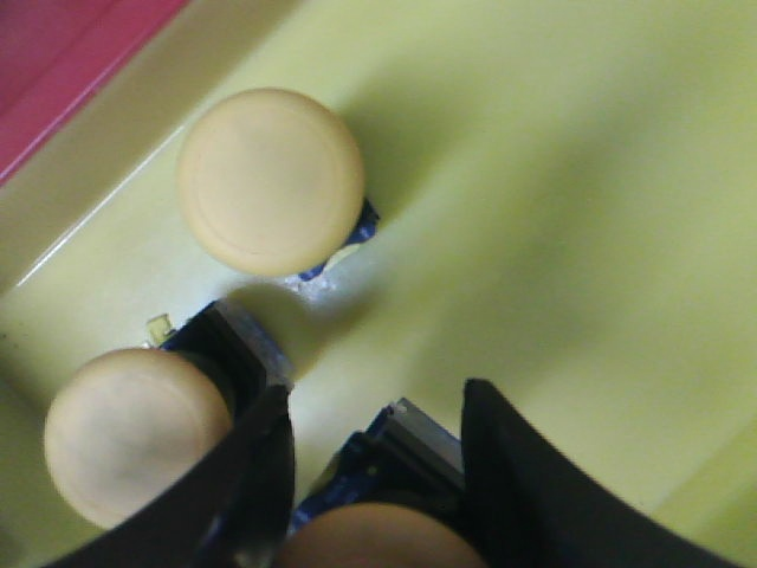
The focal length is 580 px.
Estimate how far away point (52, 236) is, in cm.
18.9
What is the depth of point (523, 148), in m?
0.190
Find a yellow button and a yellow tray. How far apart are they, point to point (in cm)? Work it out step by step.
Yellow button: pixel (269, 174), depth: about 12.2 cm
Yellow tray: pixel (558, 148), depth: about 18.9 cm
Difference in the image plane: about 8.4 cm
Depth difference = 18.9 - 12.2 = 6.7 cm
Straight-line distance = sqrt(difference in the image plane^2 + depth difference^2) = sqrt(8.4^2 + 6.7^2) = 10.7 cm
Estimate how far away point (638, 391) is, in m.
0.193
